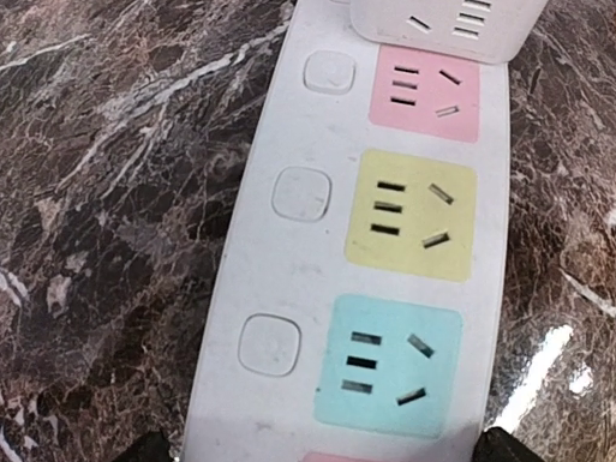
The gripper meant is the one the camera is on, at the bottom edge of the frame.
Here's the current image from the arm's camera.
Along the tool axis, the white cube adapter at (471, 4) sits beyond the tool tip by 56 mm.
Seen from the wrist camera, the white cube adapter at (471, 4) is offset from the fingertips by 41 mm to the right.
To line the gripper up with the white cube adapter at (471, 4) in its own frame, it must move 108 mm up.
